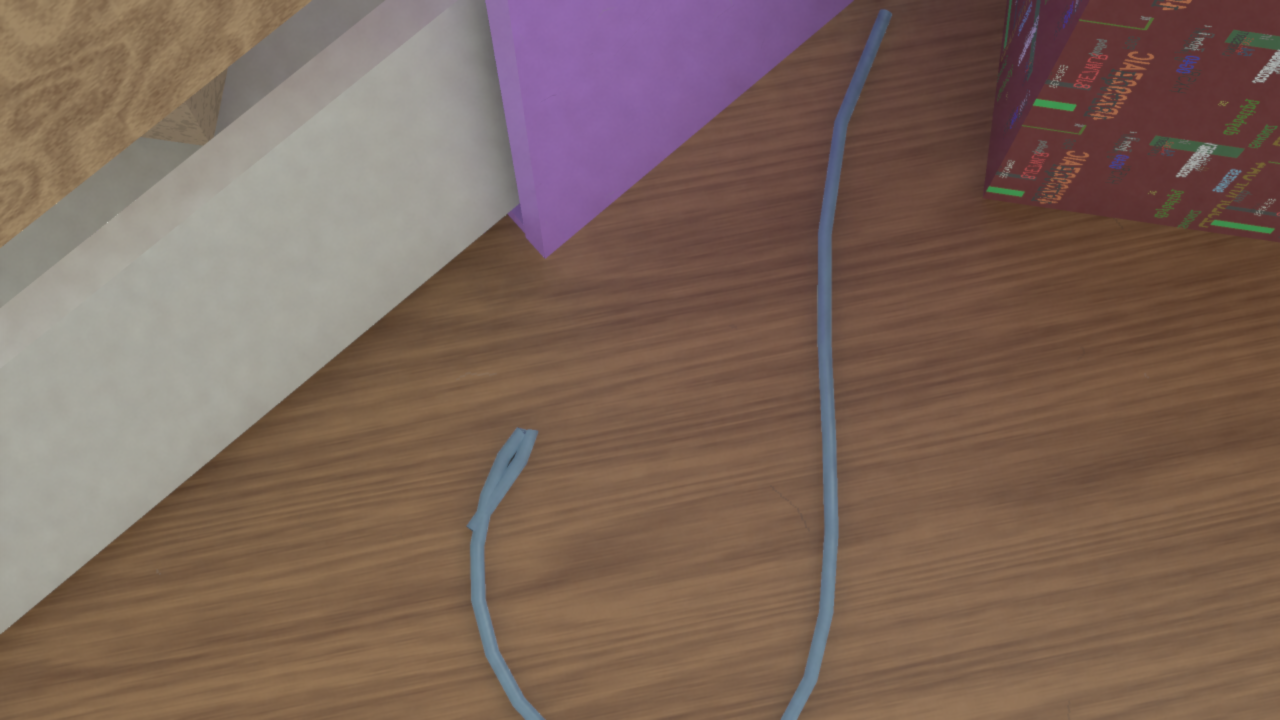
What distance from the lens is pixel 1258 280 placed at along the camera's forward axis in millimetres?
478

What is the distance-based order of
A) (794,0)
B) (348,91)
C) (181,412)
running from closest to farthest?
(348,91) → (181,412) → (794,0)

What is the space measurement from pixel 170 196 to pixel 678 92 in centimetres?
13.8

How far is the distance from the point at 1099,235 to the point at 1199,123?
0.218 feet

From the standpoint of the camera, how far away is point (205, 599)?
46.1cm

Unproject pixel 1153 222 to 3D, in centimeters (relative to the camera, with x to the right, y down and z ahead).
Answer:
(11.7, -3.1, 48.0)

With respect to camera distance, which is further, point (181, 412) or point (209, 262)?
point (181, 412)

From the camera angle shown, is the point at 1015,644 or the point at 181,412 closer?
the point at 181,412

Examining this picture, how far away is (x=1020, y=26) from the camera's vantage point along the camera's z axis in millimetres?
460

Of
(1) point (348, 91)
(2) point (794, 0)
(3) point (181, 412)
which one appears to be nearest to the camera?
(1) point (348, 91)

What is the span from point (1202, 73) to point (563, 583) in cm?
17.4

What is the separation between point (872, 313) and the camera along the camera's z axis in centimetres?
47.6

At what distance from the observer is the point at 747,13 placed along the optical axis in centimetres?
43.8

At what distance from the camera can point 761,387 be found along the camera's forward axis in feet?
1.549

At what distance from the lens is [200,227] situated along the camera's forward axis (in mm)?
351

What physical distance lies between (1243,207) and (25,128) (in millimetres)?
281

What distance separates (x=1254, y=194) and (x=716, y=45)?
0.396 ft

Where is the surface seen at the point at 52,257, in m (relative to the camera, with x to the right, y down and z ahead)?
(-0.131, -0.023, 0.468)

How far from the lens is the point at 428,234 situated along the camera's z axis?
1.458ft

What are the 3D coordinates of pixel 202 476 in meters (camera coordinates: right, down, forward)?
(-0.097, 0.026, 0.467)

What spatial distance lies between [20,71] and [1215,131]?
0.247 metres

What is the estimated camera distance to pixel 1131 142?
433mm
